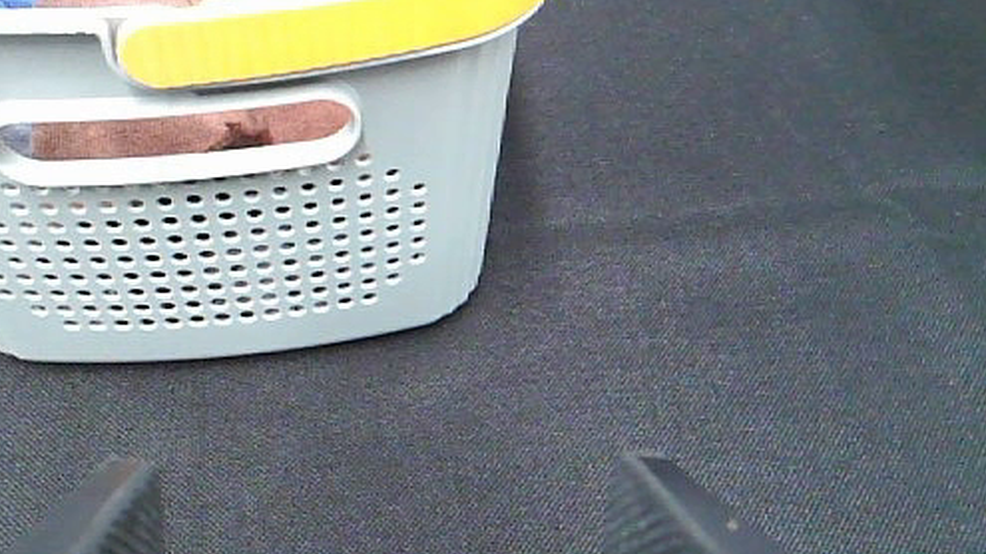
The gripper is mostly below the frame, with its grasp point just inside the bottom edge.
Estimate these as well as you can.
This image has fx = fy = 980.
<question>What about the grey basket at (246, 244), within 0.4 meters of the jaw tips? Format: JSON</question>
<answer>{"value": true}</answer>
